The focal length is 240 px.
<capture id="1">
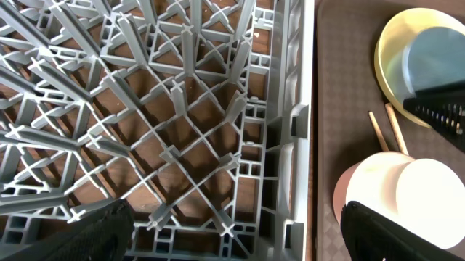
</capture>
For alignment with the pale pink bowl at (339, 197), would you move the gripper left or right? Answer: right
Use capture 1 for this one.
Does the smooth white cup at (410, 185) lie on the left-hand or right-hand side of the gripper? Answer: right
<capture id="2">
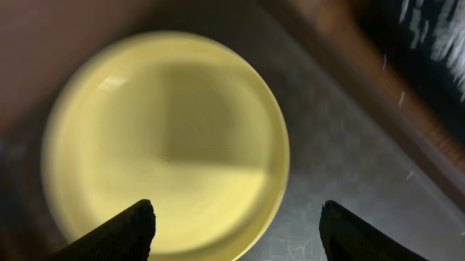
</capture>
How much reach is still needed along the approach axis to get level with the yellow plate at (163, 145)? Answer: 4.2 inches
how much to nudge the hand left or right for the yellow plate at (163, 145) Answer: left 2.4 inches
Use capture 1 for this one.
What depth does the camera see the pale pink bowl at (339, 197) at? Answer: 10.5 inches
